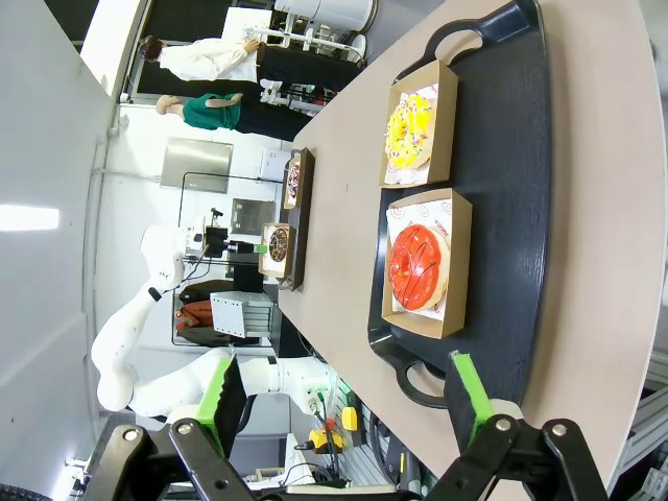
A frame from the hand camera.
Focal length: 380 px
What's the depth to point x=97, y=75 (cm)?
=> It's about 340.2 centimetres away.
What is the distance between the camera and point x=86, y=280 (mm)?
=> The camera is 3644 millimetres from point x=86, y=280.
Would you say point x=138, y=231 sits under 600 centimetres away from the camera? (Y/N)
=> Y.
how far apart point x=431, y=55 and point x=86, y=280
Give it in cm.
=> About 439.5 centimetres.
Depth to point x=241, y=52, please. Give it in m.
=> 2.107 metres or so.
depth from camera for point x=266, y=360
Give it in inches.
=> Roughly 45.0 inches from the viewpoint.
